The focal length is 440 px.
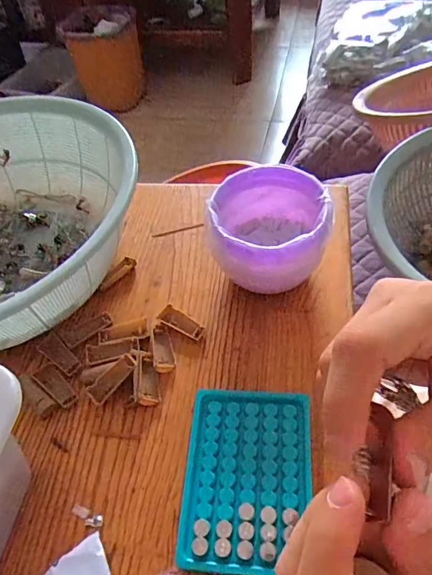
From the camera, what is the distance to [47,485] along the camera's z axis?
356 millimetres

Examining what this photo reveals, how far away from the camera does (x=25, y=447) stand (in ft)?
1.23

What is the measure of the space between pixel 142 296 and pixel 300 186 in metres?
0.19

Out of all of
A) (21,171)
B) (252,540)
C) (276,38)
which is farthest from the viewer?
(276,38)

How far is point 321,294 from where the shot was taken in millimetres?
443

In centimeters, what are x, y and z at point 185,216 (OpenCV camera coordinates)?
(-3.6, -8.4, 53.0)

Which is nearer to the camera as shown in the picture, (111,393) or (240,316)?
(111,393)

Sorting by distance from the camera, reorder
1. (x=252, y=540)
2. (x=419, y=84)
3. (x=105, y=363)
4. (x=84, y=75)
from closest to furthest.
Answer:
(x=252, y=540)
(x=105, y=363)
(x=419, y=84)
(x=84, y=75)

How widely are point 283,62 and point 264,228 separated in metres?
1.56

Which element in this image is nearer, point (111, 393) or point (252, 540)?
point (252, 540)

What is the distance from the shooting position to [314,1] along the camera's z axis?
1.92m

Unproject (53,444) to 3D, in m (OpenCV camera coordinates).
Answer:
(-0.138, 0.133, 0.374)

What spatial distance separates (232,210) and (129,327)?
157 mm

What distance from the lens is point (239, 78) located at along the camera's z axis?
1.64 m

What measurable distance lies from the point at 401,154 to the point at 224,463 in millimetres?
403

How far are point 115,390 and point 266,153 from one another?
4.454 feet

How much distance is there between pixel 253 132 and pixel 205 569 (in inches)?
57.28

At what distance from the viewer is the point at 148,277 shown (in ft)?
1.56

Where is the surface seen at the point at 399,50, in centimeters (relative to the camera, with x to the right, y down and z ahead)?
(32.8, -42.5, 80.3)

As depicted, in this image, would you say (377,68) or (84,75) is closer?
(377,68)

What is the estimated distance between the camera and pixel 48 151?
0.54 metres

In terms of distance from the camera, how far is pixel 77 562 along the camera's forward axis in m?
0.32

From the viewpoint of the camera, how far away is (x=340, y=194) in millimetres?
517
